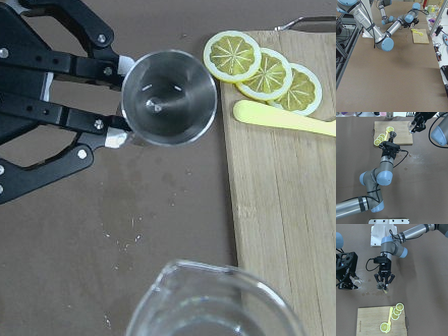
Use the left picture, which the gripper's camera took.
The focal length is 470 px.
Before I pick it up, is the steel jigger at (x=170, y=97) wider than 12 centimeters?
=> No
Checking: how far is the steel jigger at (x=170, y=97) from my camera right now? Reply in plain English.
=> The estimated depth of the steel jigger at (x=170, y=97) from the camera is 26.2 centimeters.
